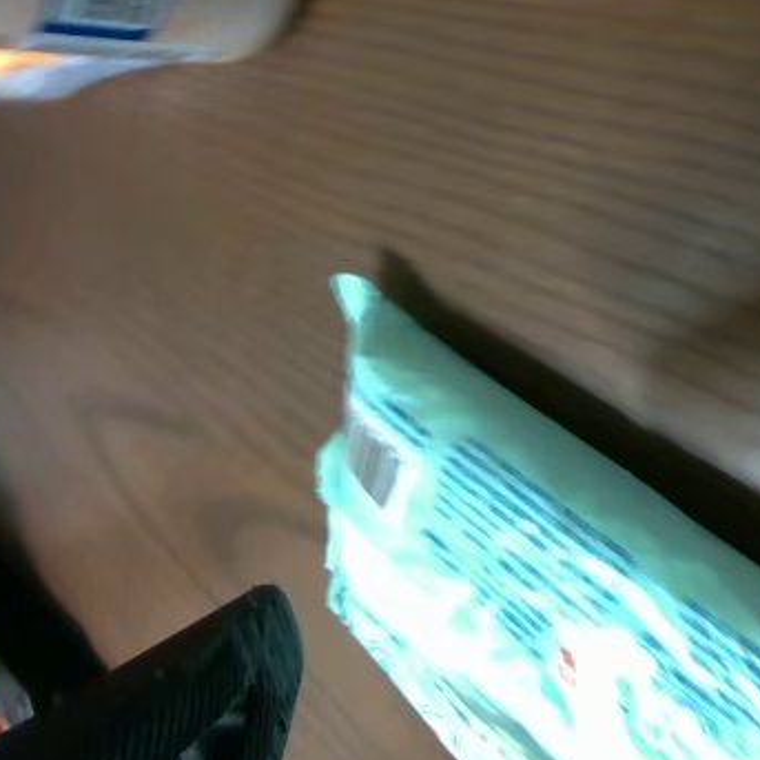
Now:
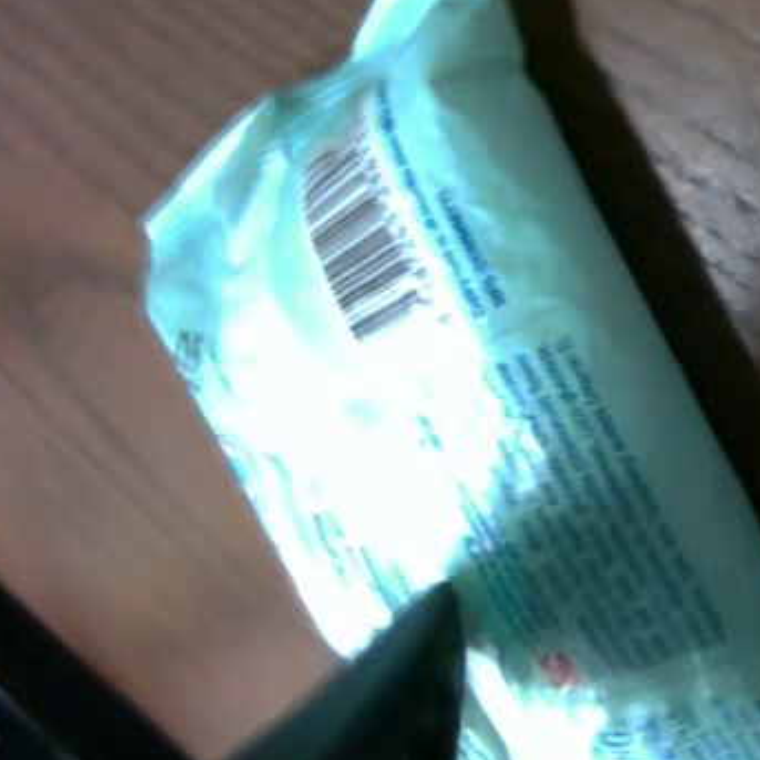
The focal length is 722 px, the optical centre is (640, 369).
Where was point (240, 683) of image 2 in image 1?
out of view
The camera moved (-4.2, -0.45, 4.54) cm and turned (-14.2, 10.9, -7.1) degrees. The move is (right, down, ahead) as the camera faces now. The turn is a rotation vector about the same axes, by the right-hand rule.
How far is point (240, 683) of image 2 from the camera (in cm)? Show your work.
Same point in image 1: out of view, so can't triangulate
Depth by eye ≈ 19.3 cm
